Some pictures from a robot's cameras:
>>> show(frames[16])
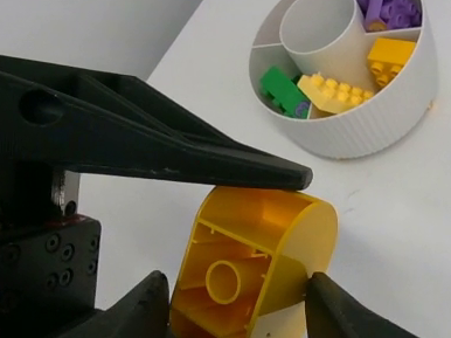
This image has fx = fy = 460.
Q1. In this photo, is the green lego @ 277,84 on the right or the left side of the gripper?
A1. right

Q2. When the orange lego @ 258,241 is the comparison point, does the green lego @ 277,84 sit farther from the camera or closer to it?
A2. farther

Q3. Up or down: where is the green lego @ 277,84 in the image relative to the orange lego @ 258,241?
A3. up

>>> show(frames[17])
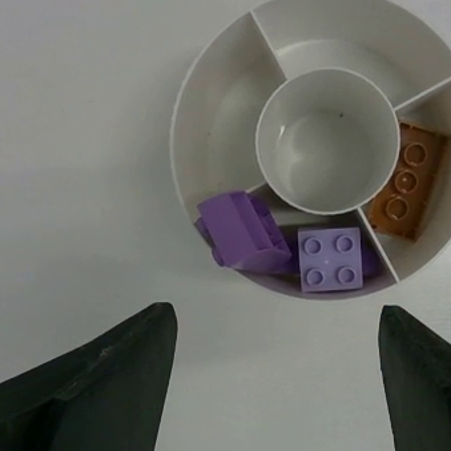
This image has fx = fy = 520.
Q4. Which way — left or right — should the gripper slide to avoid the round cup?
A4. left

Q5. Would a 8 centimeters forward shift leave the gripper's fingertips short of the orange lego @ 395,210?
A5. yes

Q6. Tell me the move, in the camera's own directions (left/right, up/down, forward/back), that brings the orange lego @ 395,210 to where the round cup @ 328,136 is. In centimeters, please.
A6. left by 3.8 centimeters, up by 4.5 centimeters and forward by 1.0 centimeters

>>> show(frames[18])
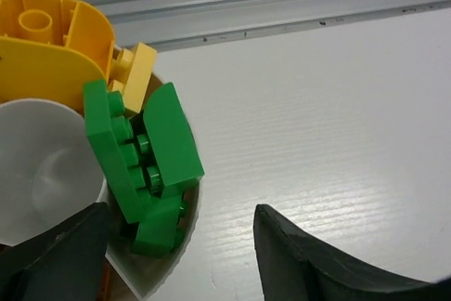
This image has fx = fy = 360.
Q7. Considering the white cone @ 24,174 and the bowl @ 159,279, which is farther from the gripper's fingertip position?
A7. the white cone

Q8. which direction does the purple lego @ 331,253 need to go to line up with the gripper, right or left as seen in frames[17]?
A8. left

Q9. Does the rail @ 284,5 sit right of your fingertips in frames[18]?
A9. yes

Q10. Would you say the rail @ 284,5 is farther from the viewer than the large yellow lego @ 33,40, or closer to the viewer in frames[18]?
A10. farther

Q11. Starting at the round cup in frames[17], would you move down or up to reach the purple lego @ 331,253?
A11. down

